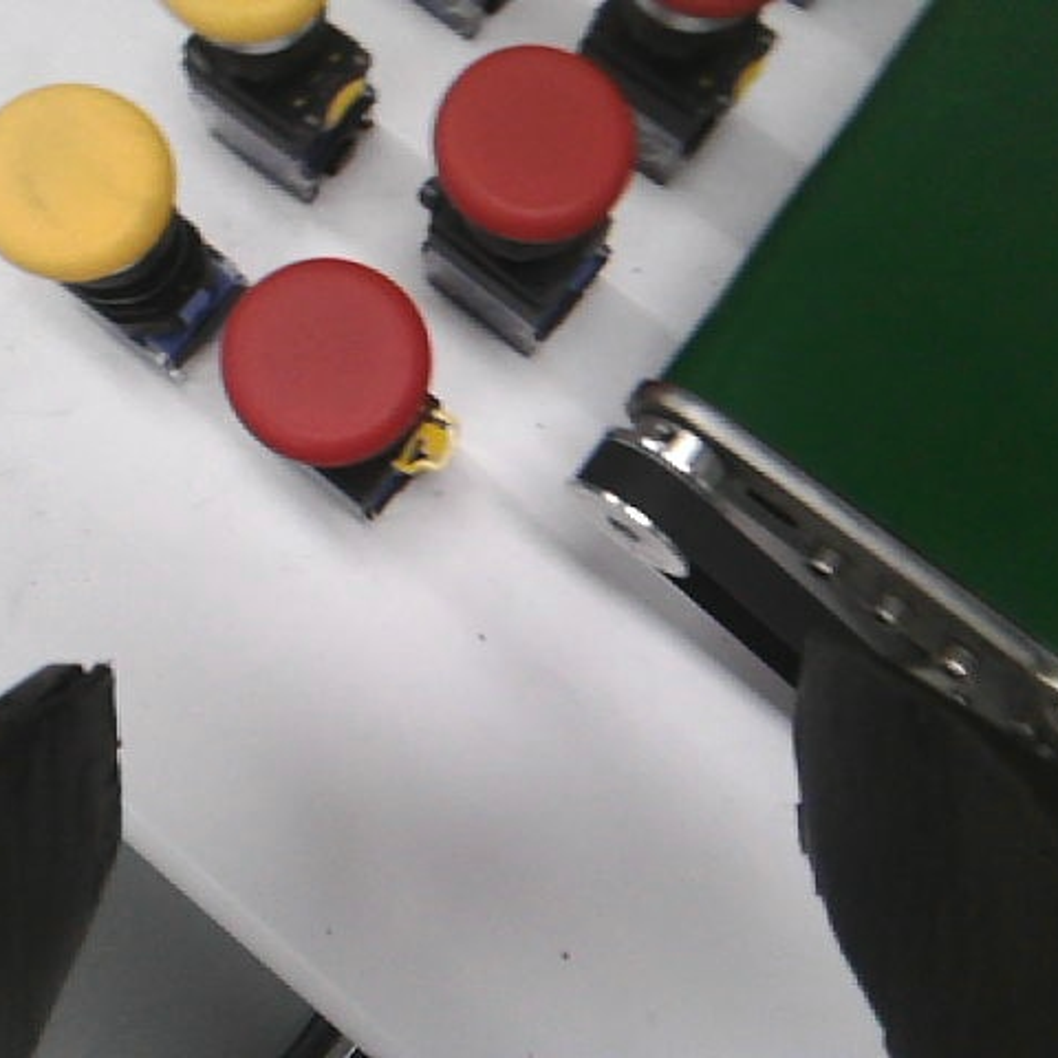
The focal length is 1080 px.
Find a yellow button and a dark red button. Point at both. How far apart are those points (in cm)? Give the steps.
Yellow button: at (71, 177), depth ≈ 19.9 cm
Dark red button: at (532, 142), depth ≈ 20.0 cm
Gap in the image plane ≈ 8.5 cm
Depth gap = 20.0 − 19.9 = 0.1 cm
Straight-line distance = √(gap in the image plane² + depth gap²) = √(8.5² + 0.1²) = 8.5 cm
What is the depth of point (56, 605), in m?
0.26
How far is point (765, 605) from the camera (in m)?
0.20
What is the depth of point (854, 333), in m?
0.20
